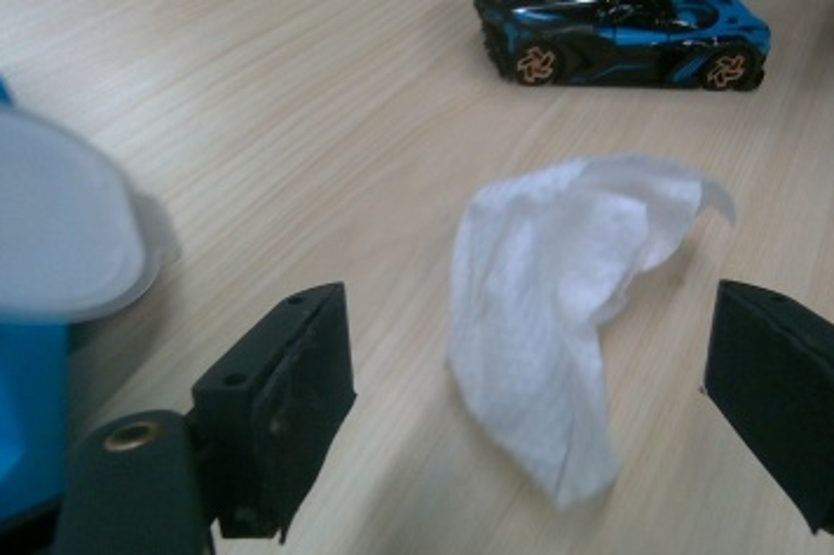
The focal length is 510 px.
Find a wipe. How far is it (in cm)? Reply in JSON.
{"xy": [530, 366], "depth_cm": 10.7}
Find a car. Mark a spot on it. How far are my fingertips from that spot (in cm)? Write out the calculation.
Where the fingertips would meet: at (524, 315), depth ≈ 11.4 cm
Car: at (682, 43), depth ≈ 22.4 cm
Forward = object depth - fingertip depth = 22.4 - 11.4 = 11.0 cm
Right of the fingertips ≈ 8.0 cm
Down from the fingertips ≈ -11.3 cm
Total distance = √(forward² + right² + down²) = √(11.0² + 8.0² + (-11.3)²) = 17.7 cm
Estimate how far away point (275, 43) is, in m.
0.238
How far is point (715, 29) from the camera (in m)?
0.228
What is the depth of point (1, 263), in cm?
12.6
